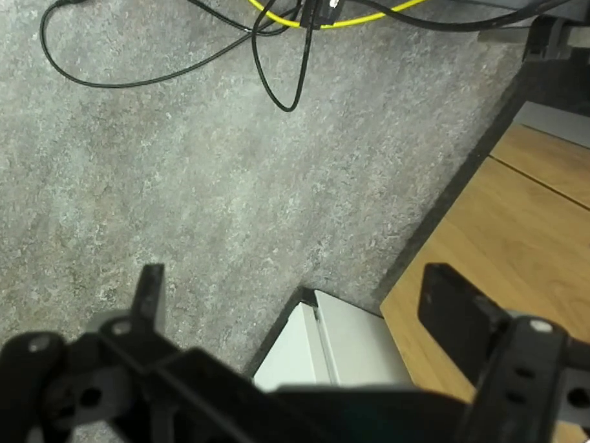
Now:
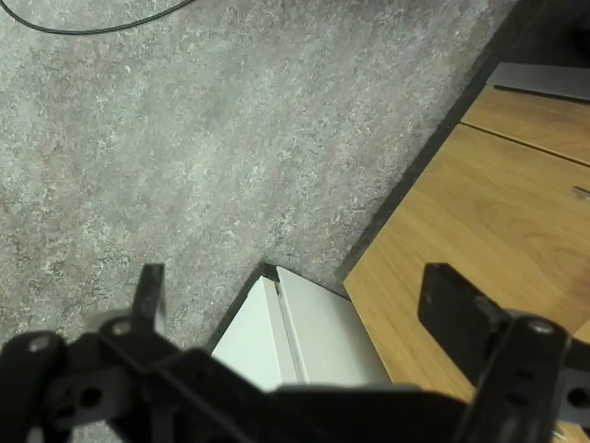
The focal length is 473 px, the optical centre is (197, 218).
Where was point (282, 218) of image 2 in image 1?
[318, 245]
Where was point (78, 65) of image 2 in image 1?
[123, 114]
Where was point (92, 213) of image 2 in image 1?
[140, 245]
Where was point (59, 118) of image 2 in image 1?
[108, 161]
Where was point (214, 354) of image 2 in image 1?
[258, 370]
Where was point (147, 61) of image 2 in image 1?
[186, 108]
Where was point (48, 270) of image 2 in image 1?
[102, 296]
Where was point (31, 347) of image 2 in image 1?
on the gripper
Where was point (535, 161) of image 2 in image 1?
[558, 207]
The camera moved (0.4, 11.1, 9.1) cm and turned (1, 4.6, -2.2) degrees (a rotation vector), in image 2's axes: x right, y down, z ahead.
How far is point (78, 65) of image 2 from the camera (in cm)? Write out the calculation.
In image 1: (123, 114)
Lens distortion: small
Without the rotation = (123, 114) rotated by (-1, -4.6, 2.2) degrees = (88, 118)
Parallax in y = 118 - 65 = 53 px
Pixels from centre = 118 - 218 = -100 px
Depth = (focal length * move down - pixels from centre * move ahead) / parallax = (473 * 11.1 - (-100) * 9.1) / 53 = (5250.3 - (-910)) / 53 = 6160.3 / 53 = 116.2 cm
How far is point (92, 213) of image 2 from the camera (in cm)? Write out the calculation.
In image 1: (140, 245)
Lens distortion: small
Without the rotation = (140, 245) rotated by (-1, -4.6, 2.2) degrees = (100, 251)
Parallax in y = 251 - 213 = 38 px
Pixels from centre = 251 - 218 = 33 px
Depth = (focal length * move down - pixels from centre * move ahead) / parallax = (473 * 11.1 - 33 * 9.1) / 38 = (5250.3 - 300.3) / 38 = 4950 / 38 = 130.3 cm
